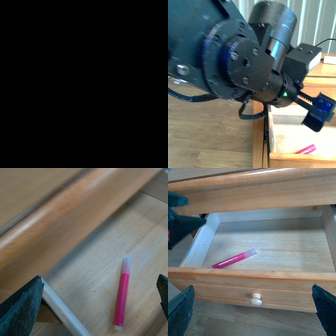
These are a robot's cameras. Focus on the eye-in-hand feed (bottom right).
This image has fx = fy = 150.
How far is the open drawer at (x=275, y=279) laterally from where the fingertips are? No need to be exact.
49 mm to the right
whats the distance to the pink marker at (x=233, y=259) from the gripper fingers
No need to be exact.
293 mm
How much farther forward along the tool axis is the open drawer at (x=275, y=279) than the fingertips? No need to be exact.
104 mm
